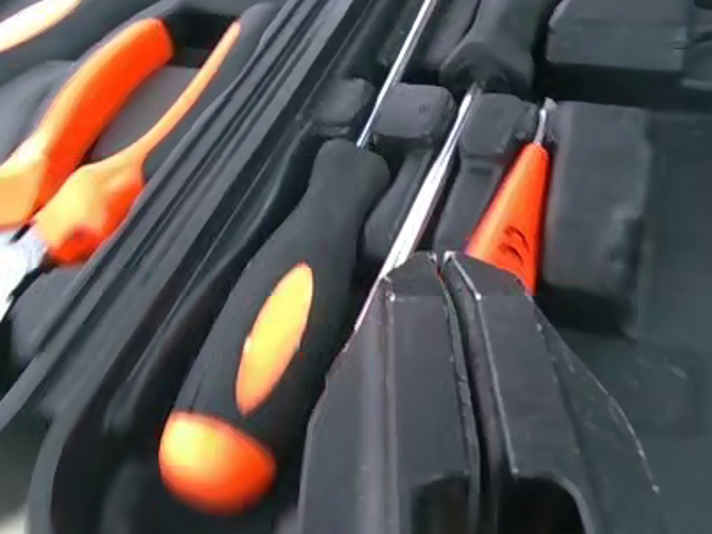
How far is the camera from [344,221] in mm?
154

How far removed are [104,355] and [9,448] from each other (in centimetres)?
2.4

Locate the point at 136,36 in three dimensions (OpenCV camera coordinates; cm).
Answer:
(-6.7, -7.1, 21.5)

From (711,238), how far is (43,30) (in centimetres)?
20.7

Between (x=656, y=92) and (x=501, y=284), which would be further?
(x=656, y=92)

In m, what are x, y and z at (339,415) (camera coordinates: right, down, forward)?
(-0.001, 0.014, 0.065)

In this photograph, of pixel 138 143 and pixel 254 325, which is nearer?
pixel 254 325

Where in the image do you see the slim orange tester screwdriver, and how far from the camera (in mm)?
(511, 215), 145 mm

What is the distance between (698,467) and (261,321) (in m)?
0.083

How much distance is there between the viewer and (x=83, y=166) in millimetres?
190

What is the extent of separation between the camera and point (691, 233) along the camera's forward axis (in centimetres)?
15.0

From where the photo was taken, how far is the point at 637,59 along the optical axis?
175 millimetres

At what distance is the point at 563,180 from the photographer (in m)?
0.145

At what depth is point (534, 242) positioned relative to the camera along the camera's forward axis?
0.471 ft

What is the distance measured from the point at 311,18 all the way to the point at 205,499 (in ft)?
0.459

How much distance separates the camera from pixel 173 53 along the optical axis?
0.225 metres

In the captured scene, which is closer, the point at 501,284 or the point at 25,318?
the point at 501,284

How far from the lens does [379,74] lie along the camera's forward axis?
199mm
